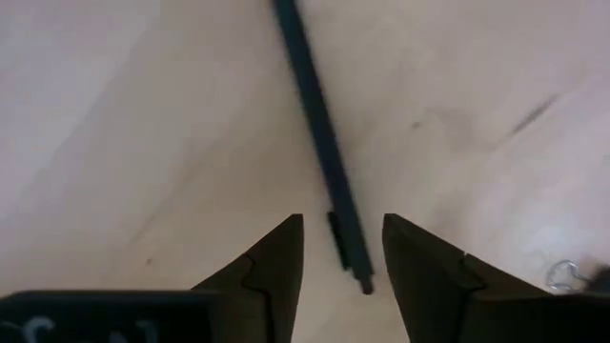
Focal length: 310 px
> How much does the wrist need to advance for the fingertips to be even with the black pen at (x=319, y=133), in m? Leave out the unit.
0.040
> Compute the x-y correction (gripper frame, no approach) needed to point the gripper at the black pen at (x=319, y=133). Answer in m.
left by 0.005, up by 0.025
